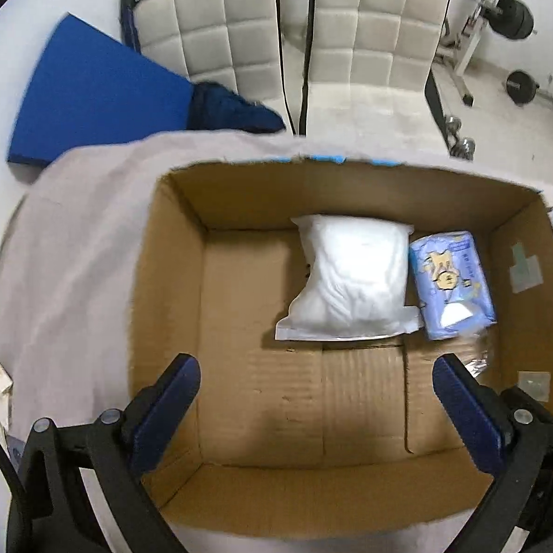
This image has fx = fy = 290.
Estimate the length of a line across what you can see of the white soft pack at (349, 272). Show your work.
True size ≈ 10.3 cm
Edges: (348, 340), (351, 216)
Size in pixels = √((351 − 348)² + (340 − 216)²) = 124 px
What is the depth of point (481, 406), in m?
0.069
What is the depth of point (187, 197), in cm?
21.6
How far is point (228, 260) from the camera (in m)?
0.269
